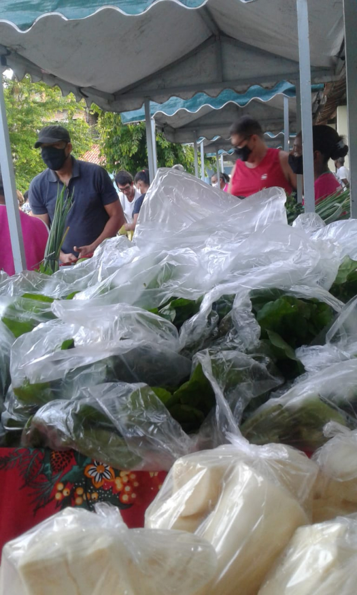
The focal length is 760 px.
Between the black baseball cap @ x=52, y=135 and the green onion bunch @ x=56, y=231, which is nearer the lens? Answer: That's the green onion bunch.
Let me know whether the green onion bunch @ x=56, y=231 exceeds 0.03 m in width. Yes or no? Answer: Yes
